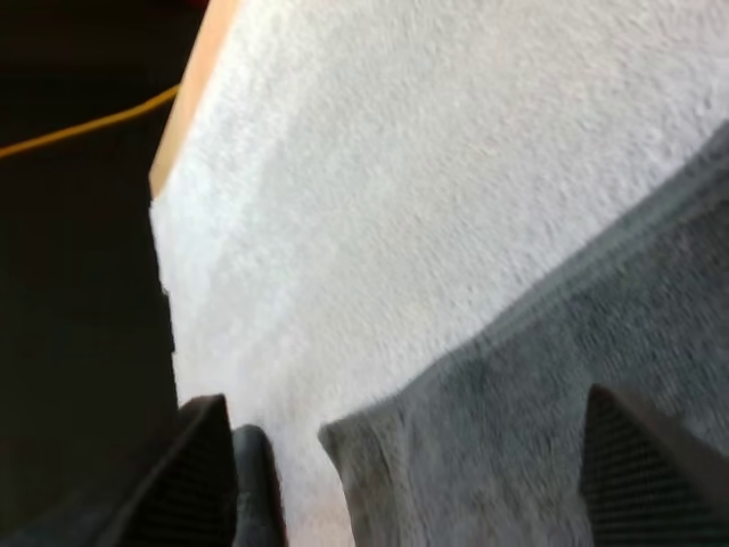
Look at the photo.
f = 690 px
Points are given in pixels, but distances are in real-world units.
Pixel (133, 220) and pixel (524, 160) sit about 0.730 m from each other.
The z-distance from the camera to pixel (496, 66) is 0.271 m.
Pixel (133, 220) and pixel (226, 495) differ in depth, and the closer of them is pixel (226, 495).
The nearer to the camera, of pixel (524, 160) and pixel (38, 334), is pixel (524, 160).
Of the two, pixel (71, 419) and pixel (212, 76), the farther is pixel (71, 419).
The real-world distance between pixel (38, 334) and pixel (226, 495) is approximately 0.784 m.
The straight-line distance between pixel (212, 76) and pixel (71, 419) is 0.446 m.
